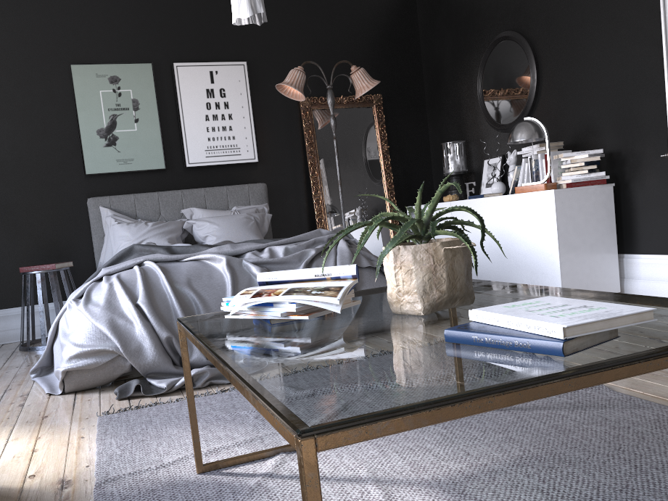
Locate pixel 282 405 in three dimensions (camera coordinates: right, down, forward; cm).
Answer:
(-8, 25, 102)

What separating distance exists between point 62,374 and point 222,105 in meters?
3.84

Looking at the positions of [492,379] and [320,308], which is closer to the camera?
[492,379]

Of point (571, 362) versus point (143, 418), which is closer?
point (571, 362)

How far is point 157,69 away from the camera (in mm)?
6590

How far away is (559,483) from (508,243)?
143 inches

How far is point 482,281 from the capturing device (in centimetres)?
232

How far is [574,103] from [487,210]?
1117 millimetres

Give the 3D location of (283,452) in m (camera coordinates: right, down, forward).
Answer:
(-0.19, 0.75, 2.35)

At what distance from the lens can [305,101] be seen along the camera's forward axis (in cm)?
706

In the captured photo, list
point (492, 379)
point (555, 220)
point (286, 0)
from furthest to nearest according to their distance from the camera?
point (286, 0)
point (555, 220)
point (492, 379)

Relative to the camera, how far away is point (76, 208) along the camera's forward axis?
249 inches

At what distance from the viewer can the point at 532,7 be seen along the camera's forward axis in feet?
18.8

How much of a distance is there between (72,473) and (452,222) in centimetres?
173

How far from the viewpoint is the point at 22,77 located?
616cm

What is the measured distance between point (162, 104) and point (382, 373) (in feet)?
19.7

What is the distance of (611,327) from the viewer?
3.86 feet

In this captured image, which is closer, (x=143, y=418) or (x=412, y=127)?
(x=143, y=418)

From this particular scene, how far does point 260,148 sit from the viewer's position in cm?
696

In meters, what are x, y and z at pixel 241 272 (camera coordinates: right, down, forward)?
(-0.60, 0.14, 4.18)

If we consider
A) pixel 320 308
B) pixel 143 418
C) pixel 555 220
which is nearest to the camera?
pixel 320 308

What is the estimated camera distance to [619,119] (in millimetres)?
4930

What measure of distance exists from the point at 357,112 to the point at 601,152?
10.1 feet
